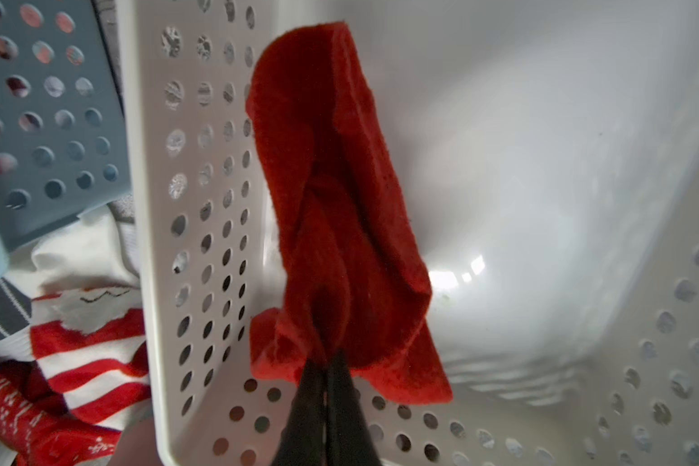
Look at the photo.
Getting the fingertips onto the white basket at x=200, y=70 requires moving 2 inches left, 3 inches up and 2 inches forward.
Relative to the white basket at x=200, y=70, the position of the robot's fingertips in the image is lower.
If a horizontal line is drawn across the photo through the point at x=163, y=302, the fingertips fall below it.
